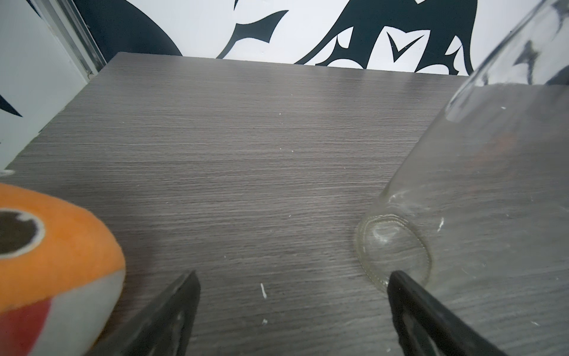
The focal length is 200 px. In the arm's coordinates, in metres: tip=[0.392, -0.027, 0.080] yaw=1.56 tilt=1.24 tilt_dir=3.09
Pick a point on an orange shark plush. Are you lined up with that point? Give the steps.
Orange shark plush: at (62, 258)
Spot straight below the gripper: (280, 314)
Error right in the image: about -0.110 m
Error up in the image: about 0.008 m
Image right, in the arm's axes = (cos(yaw), sin(yaw)) = (cos(1.56), sin(1.56)) = (0.011, 1.000)
Image up, in the arm's axes = (-sin(yaw), cos(yaw)) = (-1.000, 0.011)
Move = error right * image right + error up * image up = -0.110 * (0.011, 1.000) + 0.008 * (-1.000, 0.011) = (-0.009, -0.110) m
Goal = tip + move = (0.392, -0.027) + (-0.009, -0.110) = (0.383, -0.137) m
Distance to move = sqrt((-0.009)^2 + (-0.110)^2) = 0.110 m
Lined up (within 0.02 m)? 0.110 >= 0.02, so no
